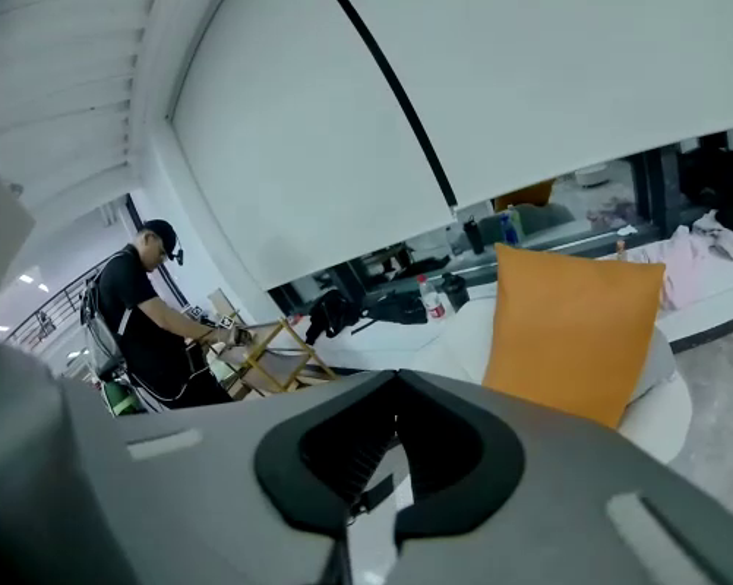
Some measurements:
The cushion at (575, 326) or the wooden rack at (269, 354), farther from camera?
the wooden rack

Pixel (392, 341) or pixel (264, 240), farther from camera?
pixel (264, 240)

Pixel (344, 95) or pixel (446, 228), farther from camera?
pixel (446, 228)

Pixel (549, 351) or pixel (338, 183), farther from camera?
pixel (338, 183)

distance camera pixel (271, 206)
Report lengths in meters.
1.203m

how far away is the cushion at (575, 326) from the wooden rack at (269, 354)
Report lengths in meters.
1.591m

